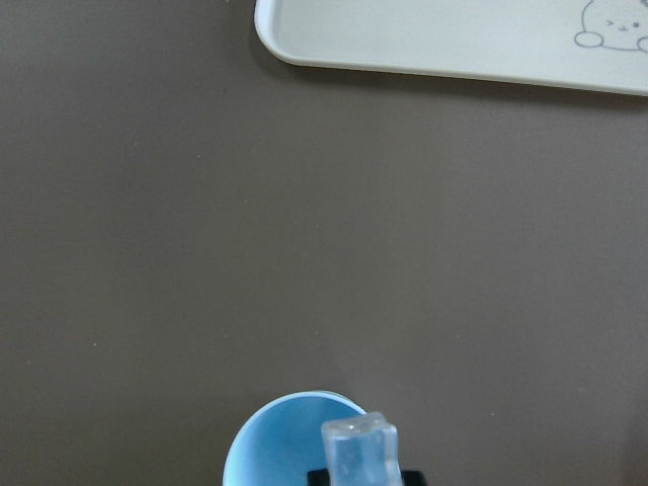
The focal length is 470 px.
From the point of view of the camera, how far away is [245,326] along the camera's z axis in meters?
0.294

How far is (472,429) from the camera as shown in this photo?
0.907 feet

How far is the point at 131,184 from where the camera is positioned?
0.315 metres

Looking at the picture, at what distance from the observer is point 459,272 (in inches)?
11.56

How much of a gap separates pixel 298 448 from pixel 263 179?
0.547 ft

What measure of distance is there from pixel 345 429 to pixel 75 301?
0.224m

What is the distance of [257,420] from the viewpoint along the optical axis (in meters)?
0.215

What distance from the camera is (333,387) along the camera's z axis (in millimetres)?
284

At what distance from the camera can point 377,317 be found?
29.1cm

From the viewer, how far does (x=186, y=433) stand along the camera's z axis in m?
0.284

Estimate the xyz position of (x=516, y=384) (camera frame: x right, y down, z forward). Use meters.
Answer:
(0.115, 0.085, 0.280)

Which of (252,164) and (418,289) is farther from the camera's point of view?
(252,164)

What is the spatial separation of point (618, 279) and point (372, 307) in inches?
5.99

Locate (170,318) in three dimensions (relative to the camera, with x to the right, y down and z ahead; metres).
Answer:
(-0.098, 0.049, 0.297)

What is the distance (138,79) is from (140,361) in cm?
19.4

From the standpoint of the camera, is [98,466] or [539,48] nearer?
[98,466]

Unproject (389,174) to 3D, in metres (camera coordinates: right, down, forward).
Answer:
(0.042, -0.044, 0.307)

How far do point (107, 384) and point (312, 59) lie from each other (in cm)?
24.9

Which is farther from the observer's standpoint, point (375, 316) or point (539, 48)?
point (539, 48)

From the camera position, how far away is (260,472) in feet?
0.800

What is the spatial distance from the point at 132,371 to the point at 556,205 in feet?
0.943
